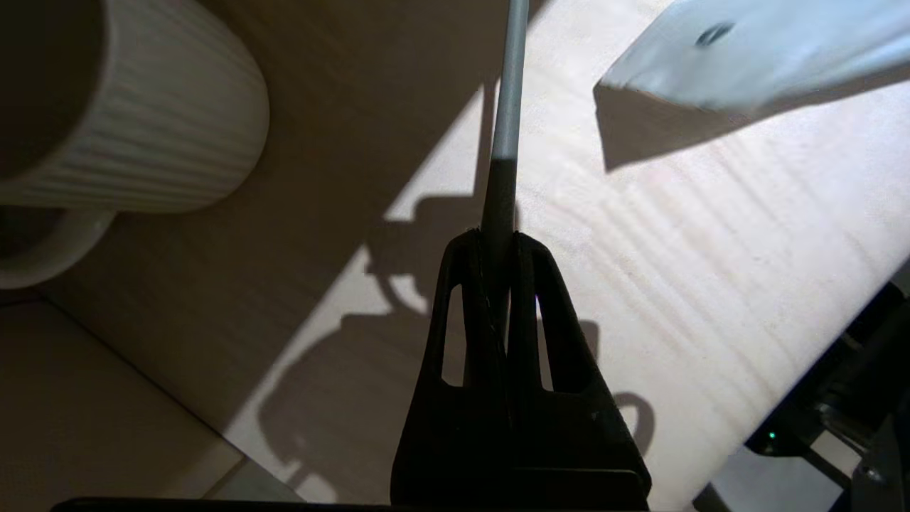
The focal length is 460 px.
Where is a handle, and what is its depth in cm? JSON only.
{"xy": [39, 264], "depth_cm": 17.3}
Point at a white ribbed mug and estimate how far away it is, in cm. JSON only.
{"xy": [134, 119], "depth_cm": 13.2}
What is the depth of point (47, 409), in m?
0.175
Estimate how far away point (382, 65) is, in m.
0.204
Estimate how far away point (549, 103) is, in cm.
20.4
